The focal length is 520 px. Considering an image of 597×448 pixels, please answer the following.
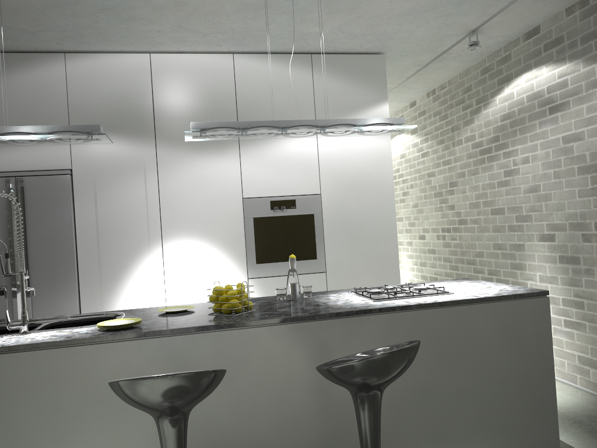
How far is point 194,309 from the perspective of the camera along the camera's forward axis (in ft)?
10.2

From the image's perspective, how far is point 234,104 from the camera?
4488mm

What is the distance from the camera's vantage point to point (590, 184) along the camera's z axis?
3.89 meters

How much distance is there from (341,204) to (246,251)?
0.96 meters

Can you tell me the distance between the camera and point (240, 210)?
4478mm

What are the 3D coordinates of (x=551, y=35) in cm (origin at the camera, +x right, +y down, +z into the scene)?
(205, -153, 420)

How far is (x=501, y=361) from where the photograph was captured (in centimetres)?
285

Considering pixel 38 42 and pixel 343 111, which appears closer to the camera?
pixel 38 42

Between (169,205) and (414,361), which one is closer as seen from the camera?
(414,361)

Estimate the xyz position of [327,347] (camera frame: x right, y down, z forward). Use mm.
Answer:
(151, 633, 2655)

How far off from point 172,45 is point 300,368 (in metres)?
2.94

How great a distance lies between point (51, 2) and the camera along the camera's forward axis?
3371 millimetres

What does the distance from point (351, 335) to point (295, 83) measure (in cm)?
267

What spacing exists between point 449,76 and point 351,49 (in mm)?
1602

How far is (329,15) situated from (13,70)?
100 inches

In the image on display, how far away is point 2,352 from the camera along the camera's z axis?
2352mm

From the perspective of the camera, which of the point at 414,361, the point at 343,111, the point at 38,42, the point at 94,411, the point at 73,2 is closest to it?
the point at 94,411

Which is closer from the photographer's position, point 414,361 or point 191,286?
point 414,361

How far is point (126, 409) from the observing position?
2.45 meters

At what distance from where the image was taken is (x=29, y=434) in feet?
7.75

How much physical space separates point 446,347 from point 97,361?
1781mm

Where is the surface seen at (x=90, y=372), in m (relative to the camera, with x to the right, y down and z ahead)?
(-0.98, 0.69, 2.42)

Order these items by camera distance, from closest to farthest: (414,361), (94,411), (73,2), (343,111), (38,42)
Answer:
(94,411)
(414,361)
(73,2)
(38,42)
(343,111)
